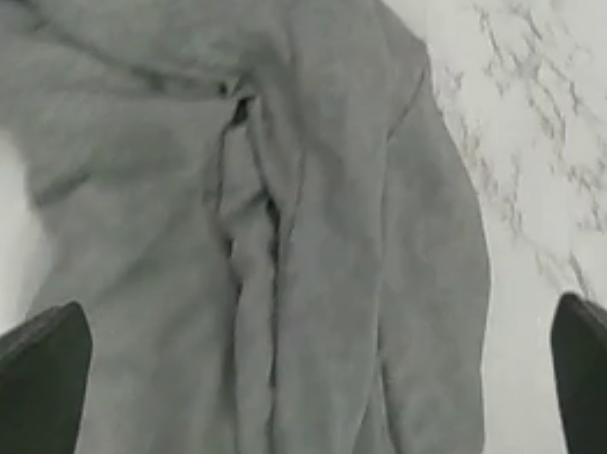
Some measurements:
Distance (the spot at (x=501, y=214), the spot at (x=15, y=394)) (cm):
40.3
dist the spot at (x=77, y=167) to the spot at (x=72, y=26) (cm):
6.6
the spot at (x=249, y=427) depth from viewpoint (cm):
43.8
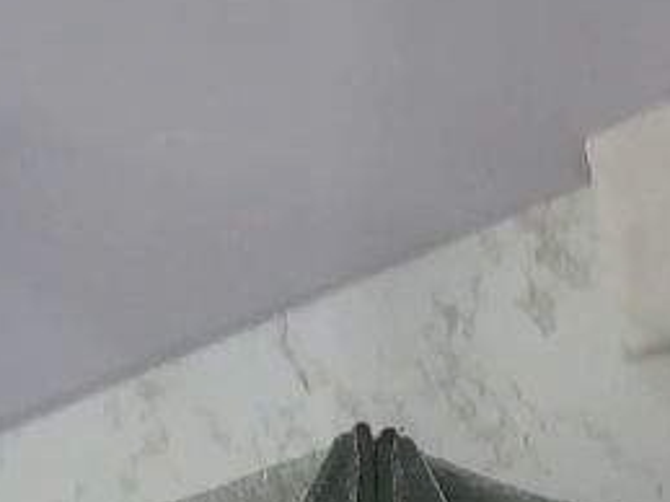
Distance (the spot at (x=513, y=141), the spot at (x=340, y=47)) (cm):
17.0
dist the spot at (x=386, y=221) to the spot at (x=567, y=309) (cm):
18.7
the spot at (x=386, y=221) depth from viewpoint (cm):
90.4
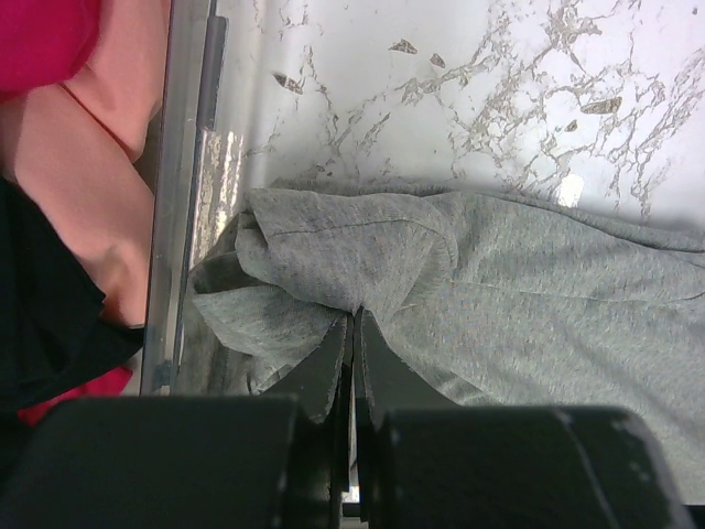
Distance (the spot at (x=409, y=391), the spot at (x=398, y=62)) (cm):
20.0
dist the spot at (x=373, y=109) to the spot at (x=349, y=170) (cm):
3.5
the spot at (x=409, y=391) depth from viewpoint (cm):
8.1
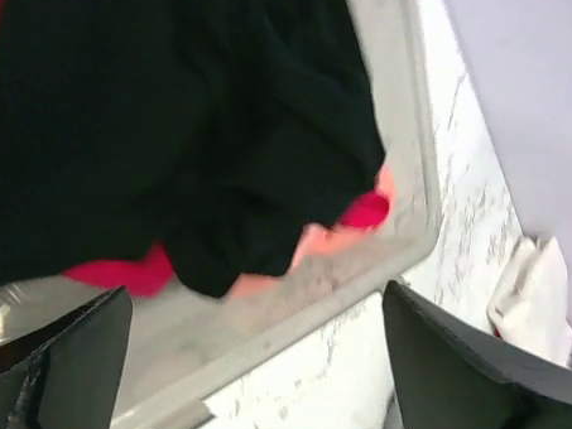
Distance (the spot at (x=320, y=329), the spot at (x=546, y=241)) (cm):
53.8
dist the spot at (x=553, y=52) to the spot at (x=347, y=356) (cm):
46.1
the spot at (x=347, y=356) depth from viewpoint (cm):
51.5
